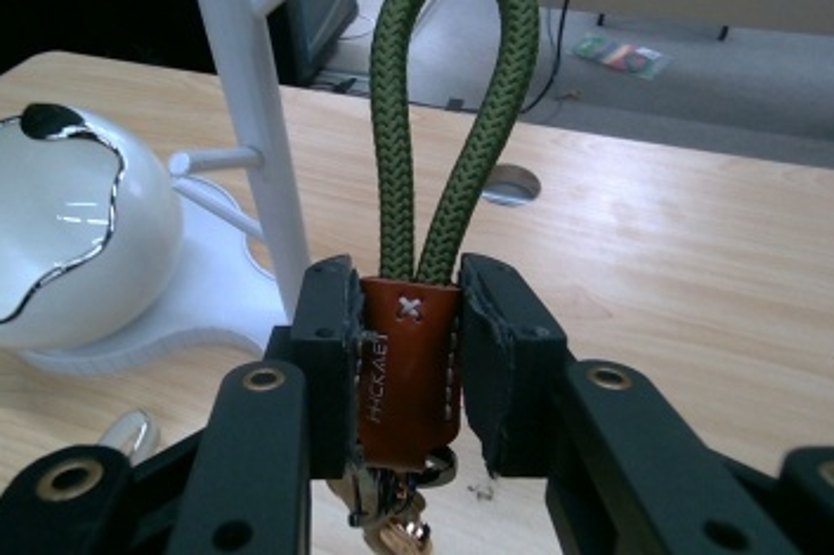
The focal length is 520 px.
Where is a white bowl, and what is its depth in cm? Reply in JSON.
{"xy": [43, 234], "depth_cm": 31.8}
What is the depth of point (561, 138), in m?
0.418
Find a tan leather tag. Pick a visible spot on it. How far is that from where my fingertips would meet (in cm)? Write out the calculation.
Where the fingertips would meet: pixel (405, 301), depth ≈ 11.2 cm
Tan leather tag: pixel (409, 371), depth ≈ 9.9 cm
Forward = object depth − fingertip depth = 9.9 − 11.2 = -1.3 cm
Right of the fingertips ≈ 0.0 cm
Down from the fingertips ≈ 1.3 cm
Distance = √(forward² + right² + down²) = √((-1.3)² + 0.0² + 1.3²) = 1.8 cm
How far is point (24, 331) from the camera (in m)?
0.242
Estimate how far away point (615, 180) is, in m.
0.380
